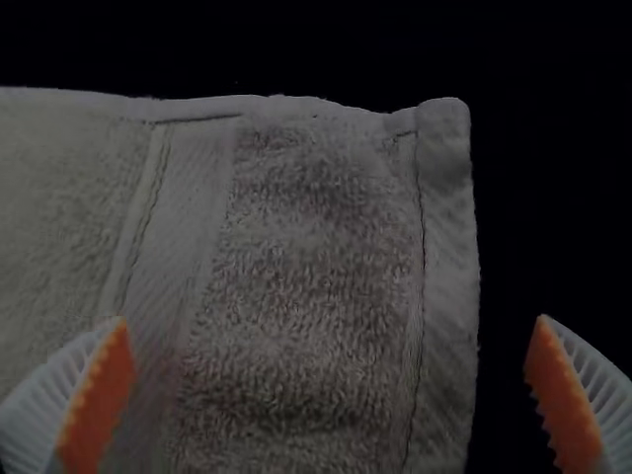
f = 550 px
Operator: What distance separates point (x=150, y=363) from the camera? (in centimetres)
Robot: ~12.6 centimeters
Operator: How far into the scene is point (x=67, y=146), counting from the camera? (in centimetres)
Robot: ~16.2 centimeters
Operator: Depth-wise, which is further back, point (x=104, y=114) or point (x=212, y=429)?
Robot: Point (x=104, y=114)
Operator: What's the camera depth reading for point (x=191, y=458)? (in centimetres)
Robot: ~11.5 centimeters
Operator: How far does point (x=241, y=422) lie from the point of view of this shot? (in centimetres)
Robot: ~11.7 centimeters
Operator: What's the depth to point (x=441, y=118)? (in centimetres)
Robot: ~14.4 centimeters
